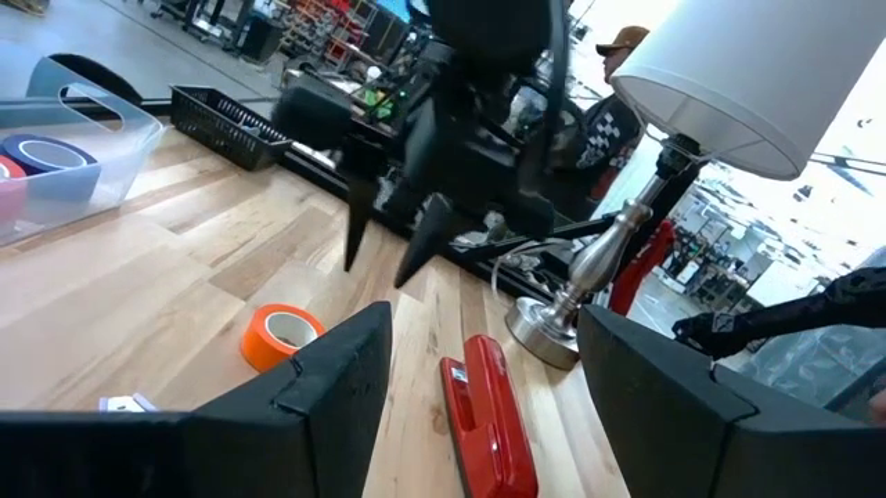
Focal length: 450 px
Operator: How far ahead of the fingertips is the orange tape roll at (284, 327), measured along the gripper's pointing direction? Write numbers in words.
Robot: Nine inches.
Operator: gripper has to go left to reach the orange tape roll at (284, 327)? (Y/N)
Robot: Y.
